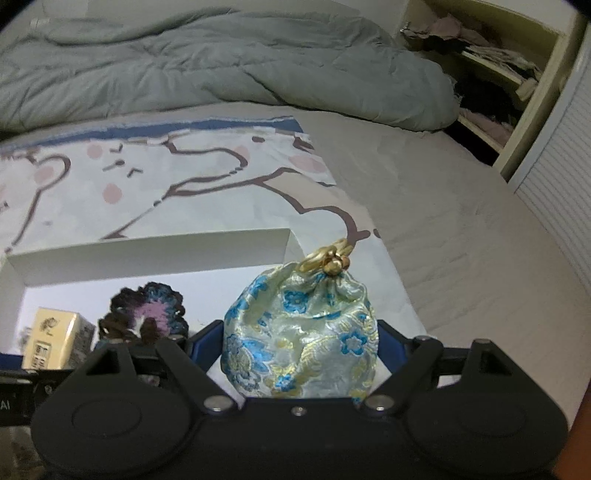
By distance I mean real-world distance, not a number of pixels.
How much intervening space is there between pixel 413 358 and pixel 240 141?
452mm

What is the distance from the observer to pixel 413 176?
1.816ft

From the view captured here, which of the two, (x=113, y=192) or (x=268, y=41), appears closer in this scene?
(x=113, y=192)

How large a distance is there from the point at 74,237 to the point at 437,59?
135.1 centimetres

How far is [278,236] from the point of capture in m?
0.266

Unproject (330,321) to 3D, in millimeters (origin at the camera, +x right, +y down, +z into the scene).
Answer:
(13, 28, 117)

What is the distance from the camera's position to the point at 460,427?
0.138ft

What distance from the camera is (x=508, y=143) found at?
25.71 inches

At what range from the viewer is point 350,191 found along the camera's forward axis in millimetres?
448

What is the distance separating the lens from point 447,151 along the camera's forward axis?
2.401 feet

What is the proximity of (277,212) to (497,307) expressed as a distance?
366 millimetres

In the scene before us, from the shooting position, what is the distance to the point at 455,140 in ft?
2.800

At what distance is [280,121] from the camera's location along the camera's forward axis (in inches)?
21.48

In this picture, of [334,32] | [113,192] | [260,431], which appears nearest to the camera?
[260,431]

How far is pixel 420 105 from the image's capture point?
75.0cm

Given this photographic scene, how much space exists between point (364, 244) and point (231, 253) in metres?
0.151

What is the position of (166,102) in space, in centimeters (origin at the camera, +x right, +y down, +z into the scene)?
(-31.9, -36.3, 51.6)

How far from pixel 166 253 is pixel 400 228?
1.125ft

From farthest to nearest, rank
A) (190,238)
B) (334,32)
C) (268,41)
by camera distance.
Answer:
(334,32) > (268,41) > (190,238)

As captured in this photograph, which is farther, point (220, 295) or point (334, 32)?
point (334, 32)

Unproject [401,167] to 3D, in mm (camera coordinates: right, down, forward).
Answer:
(224, -200, 566)

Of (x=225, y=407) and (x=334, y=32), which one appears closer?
(x=225, y=407)

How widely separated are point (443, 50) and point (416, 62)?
0.665 ft
